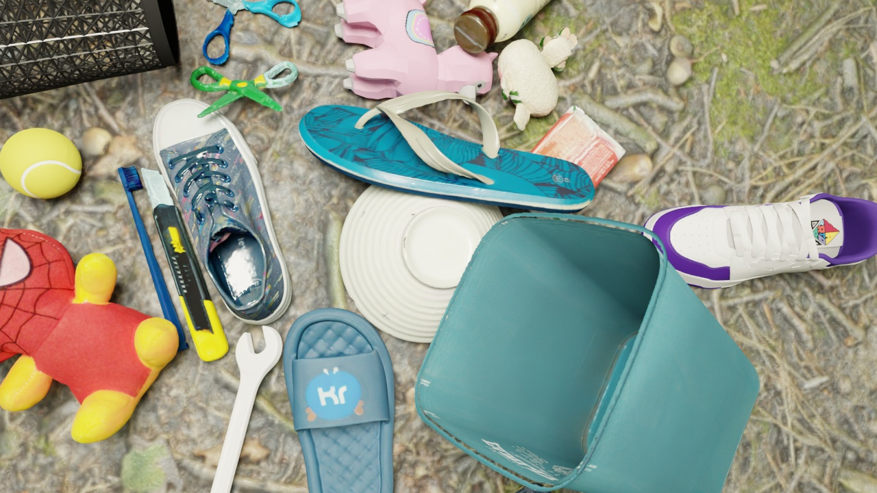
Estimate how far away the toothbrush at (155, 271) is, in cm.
61.1
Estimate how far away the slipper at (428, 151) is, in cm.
59.3
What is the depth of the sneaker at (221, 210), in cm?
59.3
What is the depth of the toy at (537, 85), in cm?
65.1
